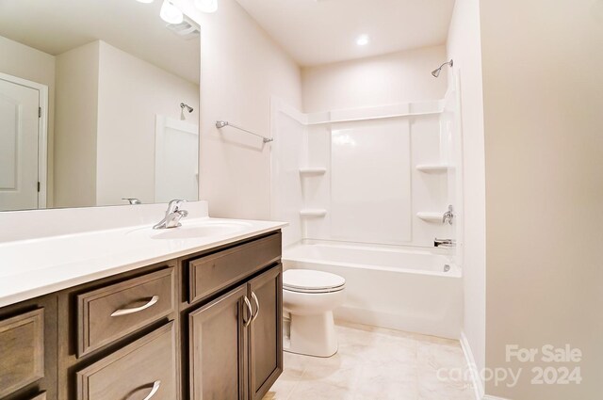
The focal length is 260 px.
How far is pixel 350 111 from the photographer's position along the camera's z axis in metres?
2.93

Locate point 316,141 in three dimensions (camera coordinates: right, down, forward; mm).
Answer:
(173, -691, 3125)

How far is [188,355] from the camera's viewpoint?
807mm

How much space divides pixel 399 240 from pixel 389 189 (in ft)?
1.77

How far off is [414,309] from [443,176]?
1.33m

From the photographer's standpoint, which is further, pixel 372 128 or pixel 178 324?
pixel 372 128

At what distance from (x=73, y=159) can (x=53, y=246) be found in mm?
358

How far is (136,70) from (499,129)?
68.8 inches

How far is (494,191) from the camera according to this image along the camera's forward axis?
1245 millimetres

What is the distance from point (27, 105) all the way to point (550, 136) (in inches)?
81.6

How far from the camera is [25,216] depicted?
35.4 inches

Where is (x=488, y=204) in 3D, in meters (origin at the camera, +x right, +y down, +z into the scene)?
(0.89, 0.02, 1.26)

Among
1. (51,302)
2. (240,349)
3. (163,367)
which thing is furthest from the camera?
(240,349)

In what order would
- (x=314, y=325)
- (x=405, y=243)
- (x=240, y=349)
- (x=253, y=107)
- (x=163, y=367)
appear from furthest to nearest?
(x=405, y=243), (x=253, y=107), (x=314, y=325), (x=240, y=349), (x=163, y=367)

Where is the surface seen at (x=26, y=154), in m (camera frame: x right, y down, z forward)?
(-0.96, -0.16, 0.92)

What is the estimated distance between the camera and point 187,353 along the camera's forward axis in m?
0.81

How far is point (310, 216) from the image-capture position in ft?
10.2

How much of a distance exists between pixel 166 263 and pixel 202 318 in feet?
0.77

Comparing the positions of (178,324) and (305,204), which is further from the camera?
(305,204)

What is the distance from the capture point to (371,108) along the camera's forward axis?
2834 millimetres

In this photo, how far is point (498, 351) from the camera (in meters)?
1.25

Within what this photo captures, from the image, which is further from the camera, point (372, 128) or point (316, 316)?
point (372, 128)

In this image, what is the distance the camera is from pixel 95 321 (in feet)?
1.87
